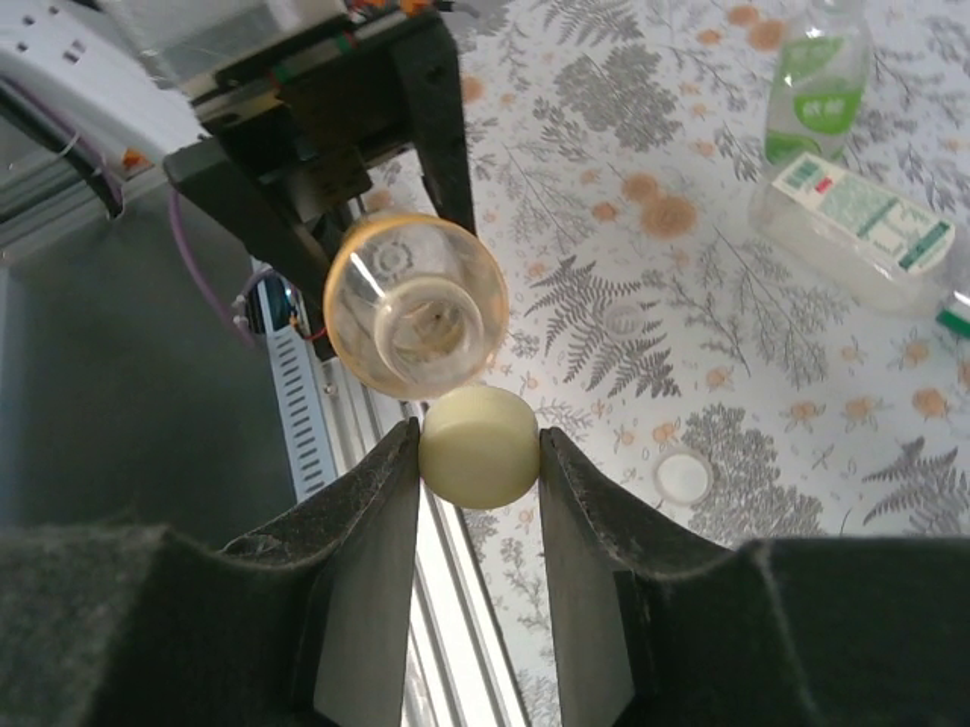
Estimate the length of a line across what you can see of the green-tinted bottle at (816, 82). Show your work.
Physical size ≈ 5.9 cm
Endpoints: (775, 72), (862, 94)
Size in the image = √((862 − 775)² + (94 − 72)²) = 90 px
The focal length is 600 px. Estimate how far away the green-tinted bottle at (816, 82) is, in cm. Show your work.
Distance = focal length × physical size ÷ size in the image = 600 × 5.9 ÷ 90 = 39.3 cm
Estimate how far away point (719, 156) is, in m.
0.524
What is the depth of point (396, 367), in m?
0.177
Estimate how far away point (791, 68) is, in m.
0.411
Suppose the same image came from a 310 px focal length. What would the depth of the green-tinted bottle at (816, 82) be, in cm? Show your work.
Distance = focal length × physical size ÷ size in the image = 310 × 5.9 ÷ 90 = 20.3 cm
